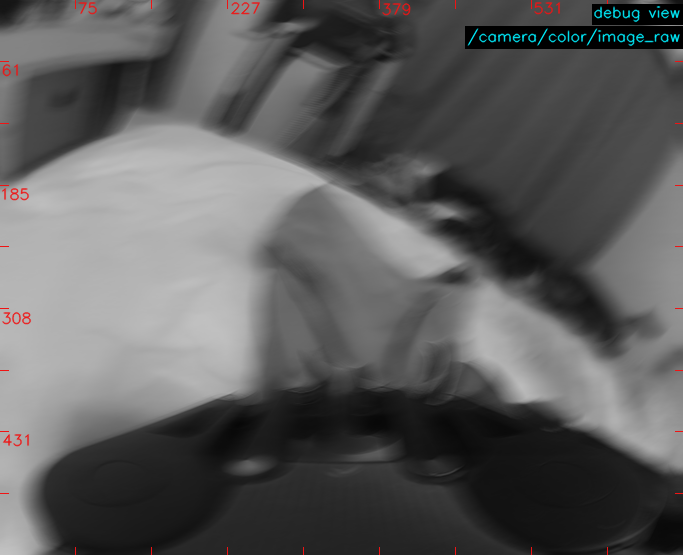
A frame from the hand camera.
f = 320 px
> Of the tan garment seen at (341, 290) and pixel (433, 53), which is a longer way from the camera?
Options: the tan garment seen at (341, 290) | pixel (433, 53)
pixel (433, 53)
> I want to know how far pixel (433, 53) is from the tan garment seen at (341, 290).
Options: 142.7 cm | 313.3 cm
142.7 cm
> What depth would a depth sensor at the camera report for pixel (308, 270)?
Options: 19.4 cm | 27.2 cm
27.2 cm
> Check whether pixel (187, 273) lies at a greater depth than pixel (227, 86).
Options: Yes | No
No
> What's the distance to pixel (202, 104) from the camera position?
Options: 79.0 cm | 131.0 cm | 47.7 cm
131.0 cm
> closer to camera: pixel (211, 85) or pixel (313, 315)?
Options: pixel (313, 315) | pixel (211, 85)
pixel (313, 315)
